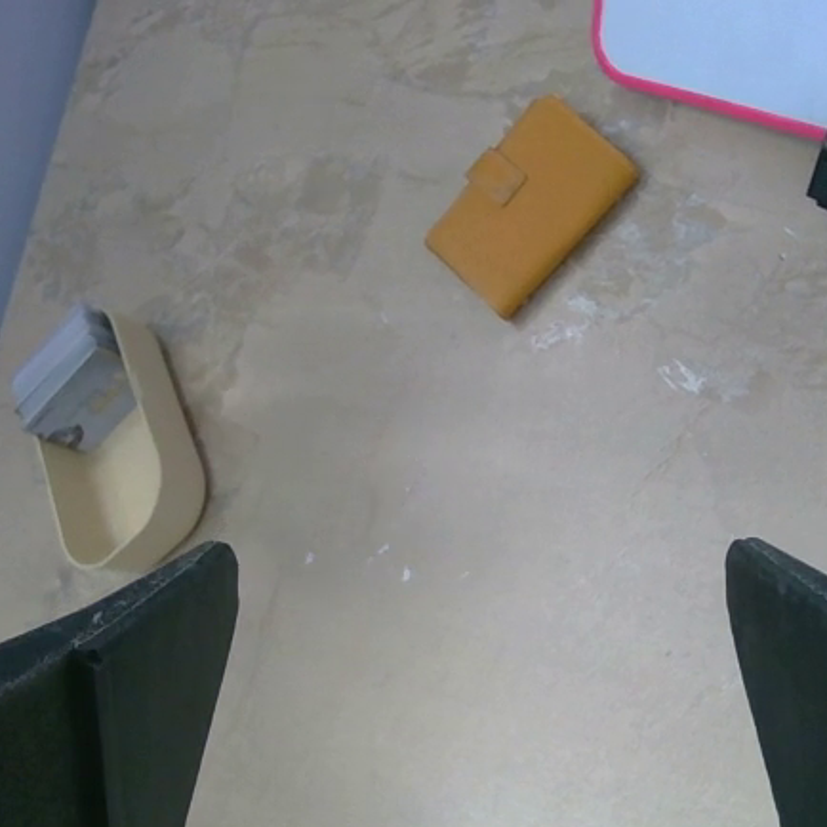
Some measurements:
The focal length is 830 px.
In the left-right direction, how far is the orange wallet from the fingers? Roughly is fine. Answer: 3 cm right
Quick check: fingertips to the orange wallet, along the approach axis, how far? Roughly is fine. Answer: 31 cm
